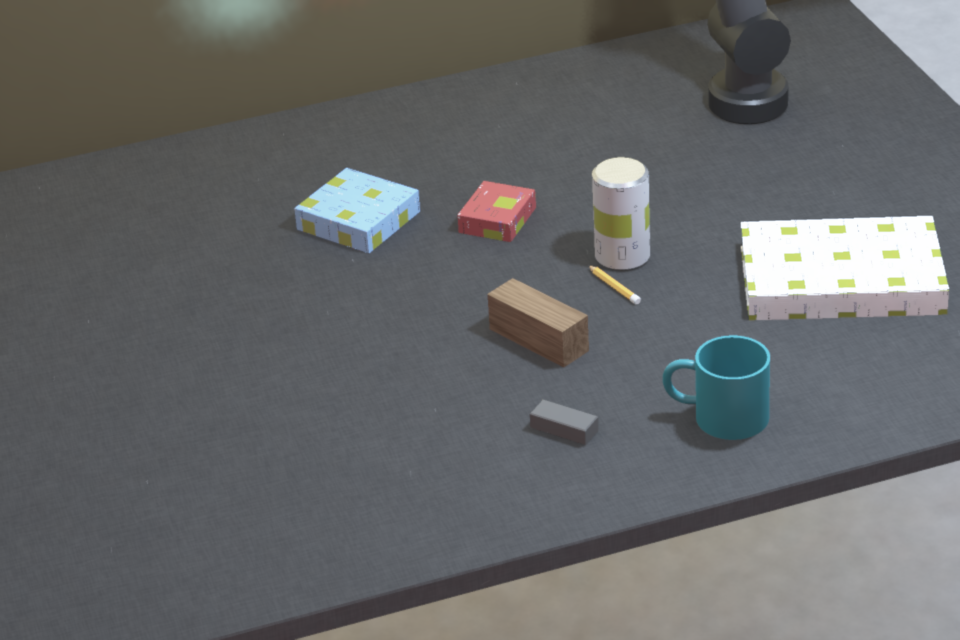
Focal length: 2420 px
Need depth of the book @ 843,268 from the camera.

9.2 feet

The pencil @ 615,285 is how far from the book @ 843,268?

0.9 feet

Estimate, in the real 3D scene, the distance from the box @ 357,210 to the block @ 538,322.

1.2 feet

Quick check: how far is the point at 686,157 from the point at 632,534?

2.4 feet

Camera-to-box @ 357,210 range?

9.7 feet

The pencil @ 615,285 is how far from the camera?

9.3 feet

